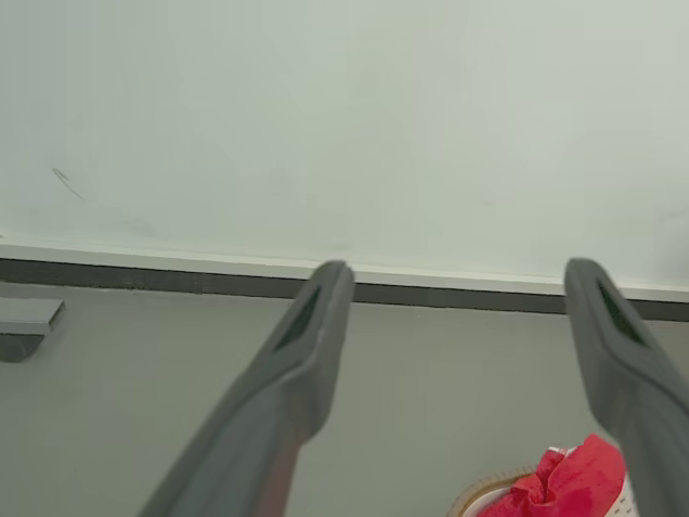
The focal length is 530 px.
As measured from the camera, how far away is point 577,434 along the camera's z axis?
25.60 inches

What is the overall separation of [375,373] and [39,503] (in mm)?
383

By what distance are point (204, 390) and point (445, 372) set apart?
1.023ft

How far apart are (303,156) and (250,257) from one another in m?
0.182

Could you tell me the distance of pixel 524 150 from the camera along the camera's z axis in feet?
2.193

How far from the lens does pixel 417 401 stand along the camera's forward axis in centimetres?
69.4

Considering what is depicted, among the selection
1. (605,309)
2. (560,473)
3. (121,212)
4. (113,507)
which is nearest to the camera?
(605,309)

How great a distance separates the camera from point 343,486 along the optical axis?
1.979 feet

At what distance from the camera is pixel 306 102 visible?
658mm

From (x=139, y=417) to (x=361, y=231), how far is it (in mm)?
354

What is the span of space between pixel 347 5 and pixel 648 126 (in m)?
0.413

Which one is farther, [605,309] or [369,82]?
[369,82]

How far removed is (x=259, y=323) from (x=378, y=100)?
0.362m

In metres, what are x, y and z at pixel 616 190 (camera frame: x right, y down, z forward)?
(0.383, -0.096, 0.692)

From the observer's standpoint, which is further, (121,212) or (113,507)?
(121,212)

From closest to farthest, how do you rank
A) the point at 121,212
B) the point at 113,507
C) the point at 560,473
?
the point at 560,473
the point at 113,507
the point at 121,212

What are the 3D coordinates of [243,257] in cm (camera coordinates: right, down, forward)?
(-14.1, -0.2, 80.2)

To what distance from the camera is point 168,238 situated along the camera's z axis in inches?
31.20

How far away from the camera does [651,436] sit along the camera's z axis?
0.066 meters

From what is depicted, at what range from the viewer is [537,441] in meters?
0.644

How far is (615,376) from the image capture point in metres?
0.076

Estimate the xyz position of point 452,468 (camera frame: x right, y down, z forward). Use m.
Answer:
(0.127, 0.248, 0.618)
